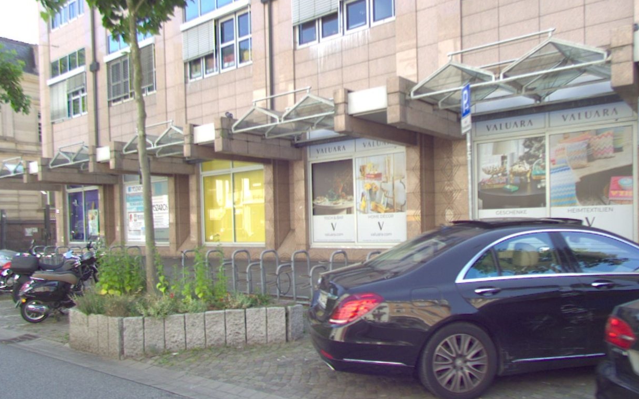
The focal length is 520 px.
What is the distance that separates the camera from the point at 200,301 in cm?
682

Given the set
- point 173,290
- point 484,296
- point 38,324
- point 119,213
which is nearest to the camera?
point 484,296

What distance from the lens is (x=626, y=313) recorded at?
3133mm

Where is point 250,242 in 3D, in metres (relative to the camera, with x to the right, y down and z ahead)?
(-2.49, 1.53, 18.93)

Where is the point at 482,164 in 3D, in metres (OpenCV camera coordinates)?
(4.04, -0.85, 13.01)

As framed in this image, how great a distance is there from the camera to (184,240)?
2078 centimetres

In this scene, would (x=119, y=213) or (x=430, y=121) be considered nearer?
(x=430, y=121)

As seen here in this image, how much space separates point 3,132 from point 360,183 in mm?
30540

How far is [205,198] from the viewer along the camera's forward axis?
65.9ft

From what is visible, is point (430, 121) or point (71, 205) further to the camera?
point (71, 205)

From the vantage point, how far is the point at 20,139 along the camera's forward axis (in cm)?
3636

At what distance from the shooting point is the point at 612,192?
36.5ft

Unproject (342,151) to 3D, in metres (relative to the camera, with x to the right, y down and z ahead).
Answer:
(0.68, -1.38, 15.62)

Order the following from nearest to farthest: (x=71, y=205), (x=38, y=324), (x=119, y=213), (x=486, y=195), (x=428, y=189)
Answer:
(x=38, y=324) < (x=486, y=195) < (x=428, y=189) < (x=119, y=213) < (x=71, y=205)

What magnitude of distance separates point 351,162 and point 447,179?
2851 millimetres

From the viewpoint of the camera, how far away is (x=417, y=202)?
13.8 metres

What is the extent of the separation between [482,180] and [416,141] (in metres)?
2.01

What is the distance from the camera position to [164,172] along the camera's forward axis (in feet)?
61.6

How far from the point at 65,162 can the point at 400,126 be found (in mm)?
15711

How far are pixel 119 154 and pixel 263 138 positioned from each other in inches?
222

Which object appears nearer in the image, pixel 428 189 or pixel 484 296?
pixel 484 296

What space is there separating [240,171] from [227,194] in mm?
1715

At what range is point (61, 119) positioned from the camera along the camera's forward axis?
25.5m
